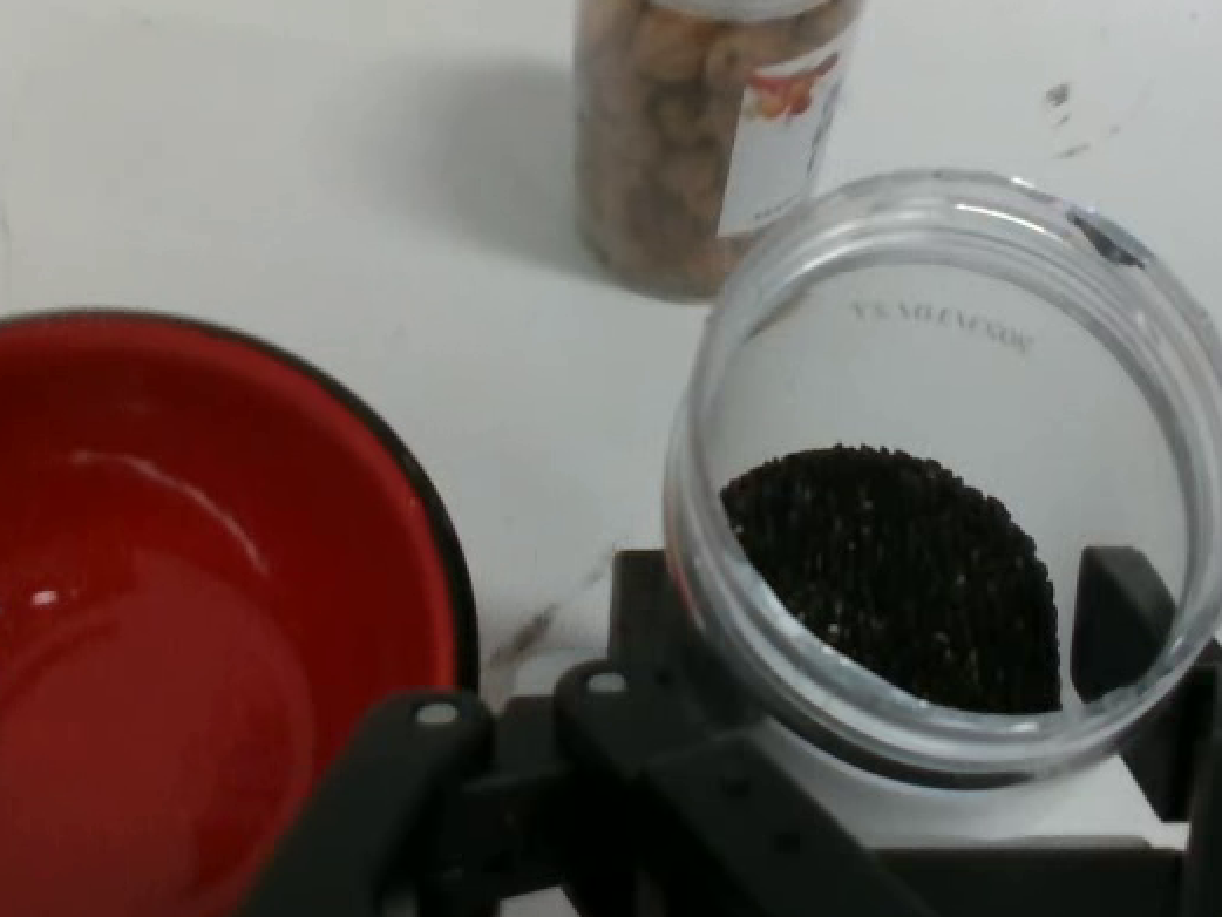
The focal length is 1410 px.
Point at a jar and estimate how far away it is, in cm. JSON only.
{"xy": [721, 3], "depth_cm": 27.8}
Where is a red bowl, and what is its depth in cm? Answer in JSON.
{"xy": [177, 559], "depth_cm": 32.1}
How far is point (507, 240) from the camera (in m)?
0.38
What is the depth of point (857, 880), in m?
0.10
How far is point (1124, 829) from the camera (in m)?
0.32
